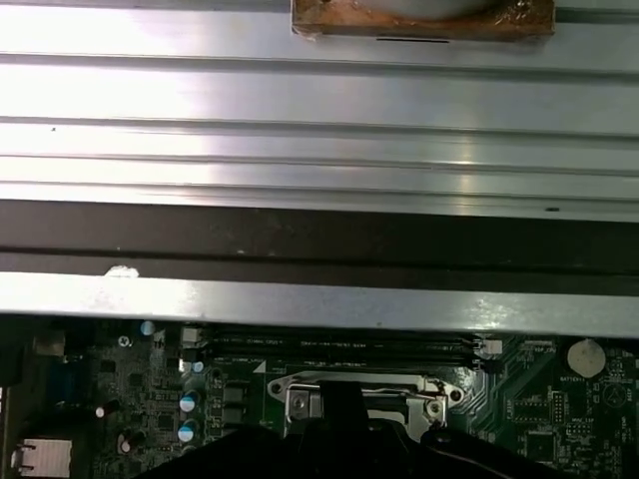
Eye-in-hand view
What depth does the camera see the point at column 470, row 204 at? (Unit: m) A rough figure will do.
0.24 m
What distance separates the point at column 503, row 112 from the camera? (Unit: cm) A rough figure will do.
24 cm
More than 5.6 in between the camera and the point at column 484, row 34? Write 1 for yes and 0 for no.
1
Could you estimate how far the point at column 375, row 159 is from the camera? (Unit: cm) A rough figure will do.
24 cm
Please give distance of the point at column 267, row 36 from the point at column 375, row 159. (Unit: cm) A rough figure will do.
10 cm
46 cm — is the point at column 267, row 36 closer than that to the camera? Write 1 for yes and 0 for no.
1
